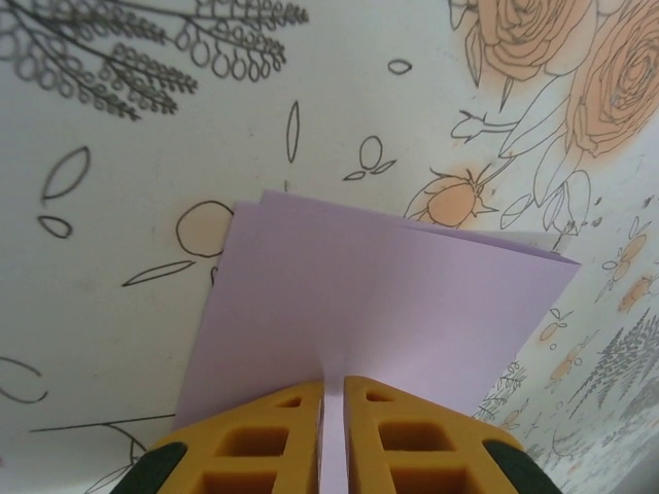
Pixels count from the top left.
What is the separation between the fingertips and the lilac paper plane seen at [327, 293], in cm? Just the number. Answer: 3.1
